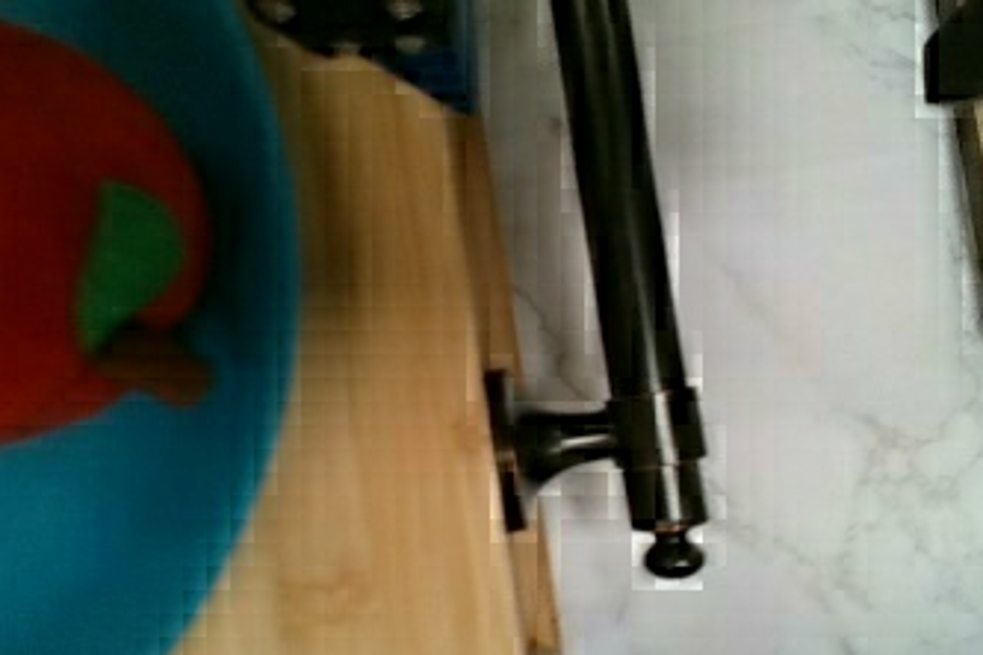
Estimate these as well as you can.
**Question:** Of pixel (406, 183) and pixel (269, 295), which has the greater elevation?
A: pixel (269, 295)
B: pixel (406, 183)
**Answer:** A

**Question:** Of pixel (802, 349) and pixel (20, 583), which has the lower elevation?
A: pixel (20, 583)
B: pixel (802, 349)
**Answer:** B

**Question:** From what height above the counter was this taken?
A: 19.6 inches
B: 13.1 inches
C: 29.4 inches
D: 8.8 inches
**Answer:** B

